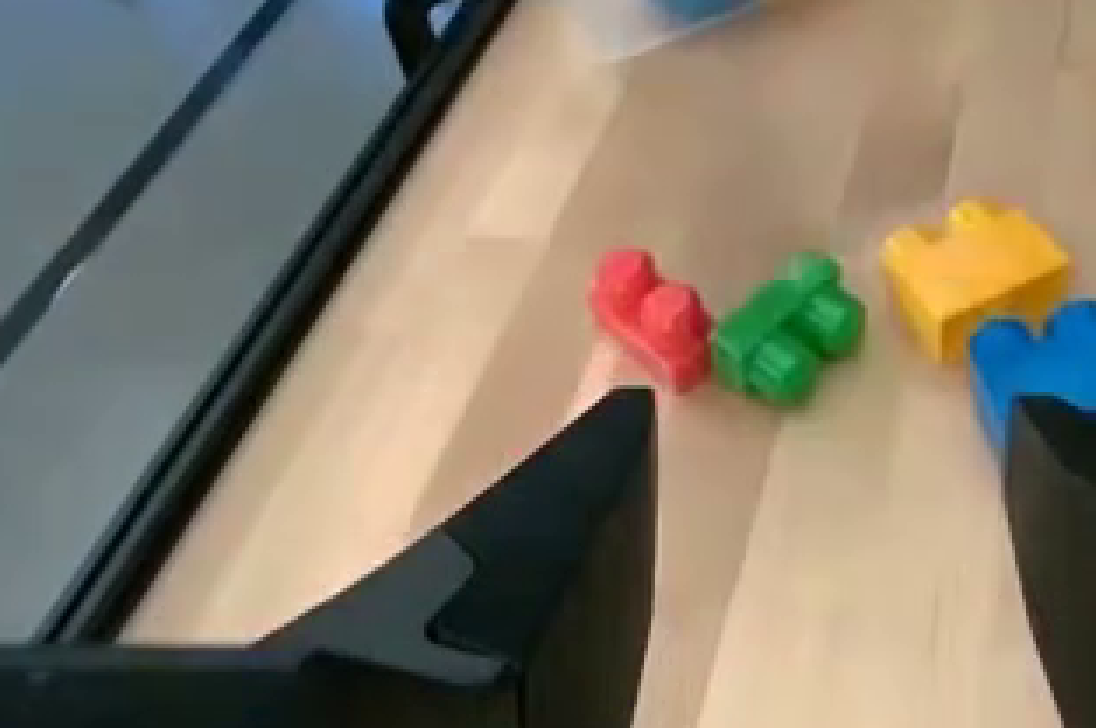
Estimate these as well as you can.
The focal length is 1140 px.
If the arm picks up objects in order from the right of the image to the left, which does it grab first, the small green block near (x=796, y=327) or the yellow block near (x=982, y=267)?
the yellow block
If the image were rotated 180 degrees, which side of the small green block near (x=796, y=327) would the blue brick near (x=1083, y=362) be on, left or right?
left
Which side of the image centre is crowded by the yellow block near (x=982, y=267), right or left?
right
